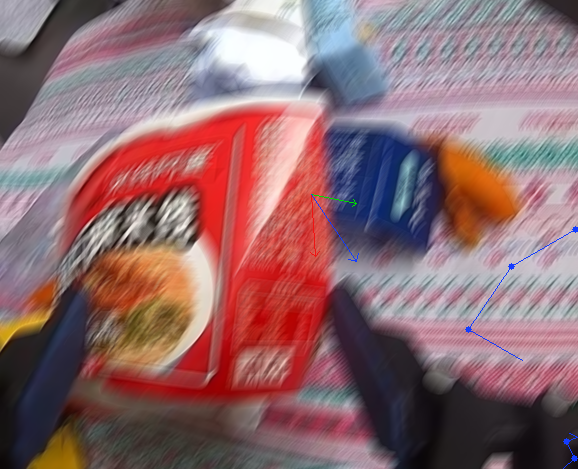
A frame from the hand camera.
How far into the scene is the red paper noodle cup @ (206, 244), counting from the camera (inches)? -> 4 inches
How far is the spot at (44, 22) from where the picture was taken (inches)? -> 28 inches
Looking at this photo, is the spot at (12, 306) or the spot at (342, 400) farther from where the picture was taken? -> the spot at (12, 306)
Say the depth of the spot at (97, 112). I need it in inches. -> 15 inches
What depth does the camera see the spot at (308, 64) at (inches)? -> 10 inches
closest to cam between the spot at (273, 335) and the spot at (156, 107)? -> the spot at (273, 335)
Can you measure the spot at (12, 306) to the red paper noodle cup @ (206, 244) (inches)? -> 11 inches
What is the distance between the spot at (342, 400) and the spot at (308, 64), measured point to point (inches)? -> 7 inches
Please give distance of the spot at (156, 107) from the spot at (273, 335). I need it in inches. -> 11 inches
